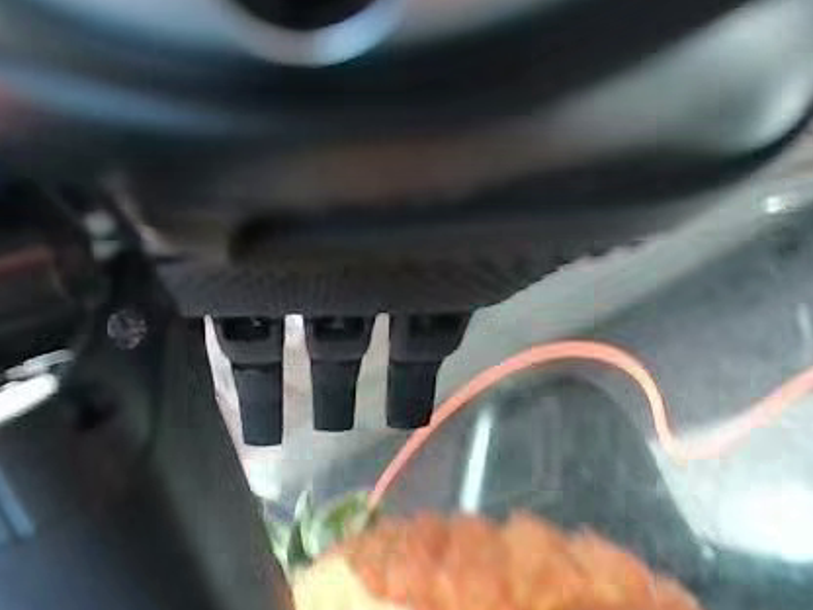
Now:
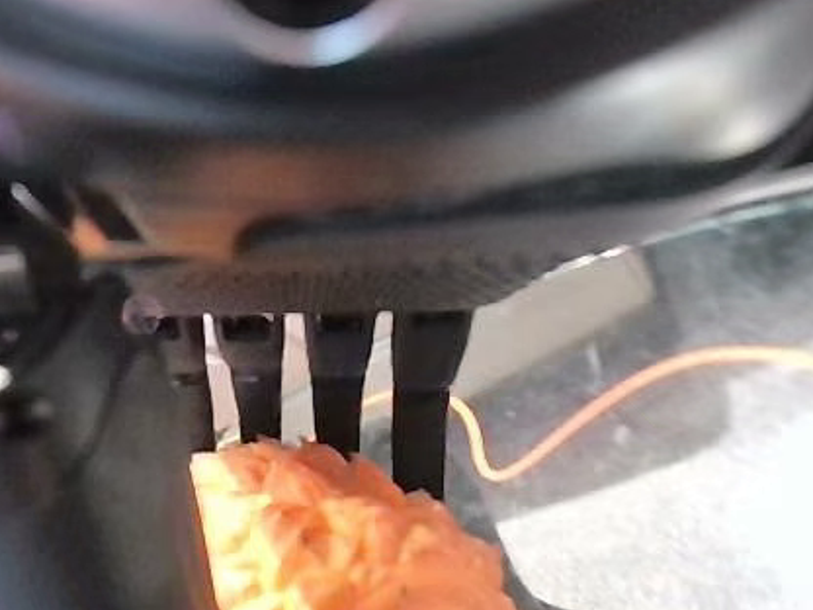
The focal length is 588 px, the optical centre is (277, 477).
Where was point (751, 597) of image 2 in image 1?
out of view
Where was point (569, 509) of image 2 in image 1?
[772, 501]
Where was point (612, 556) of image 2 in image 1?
out of view
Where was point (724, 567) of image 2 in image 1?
out of view
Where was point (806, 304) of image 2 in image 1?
out of view
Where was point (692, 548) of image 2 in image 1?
out of view
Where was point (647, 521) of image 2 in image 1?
out of view
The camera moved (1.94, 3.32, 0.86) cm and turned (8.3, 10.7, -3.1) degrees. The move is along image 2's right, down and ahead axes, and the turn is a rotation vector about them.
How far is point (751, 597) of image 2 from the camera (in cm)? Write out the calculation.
Same point in image 1: out of view, so can't triangulate
Depth ≈ 14.6 cm
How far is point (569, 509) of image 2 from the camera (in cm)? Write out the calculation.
Same point in image 1: (772, 501)
Lens distortion: small
Without the rotation = (772, 501) rotated by (-8.3, -10.7, 3.1) degrees = (611, 601)
Disparity in y = 601 - 509 = 92 px
Pixels from centre = 601 - 477 = 124 px
Depth = (focal length · move down - pixels from centre · move ahead) / disparity = (588 · 3.32 - 124 · 0.86) / 92 = (1952.16 - 106.64) / 92 = 1845.52 / 92 = 20.1 cm
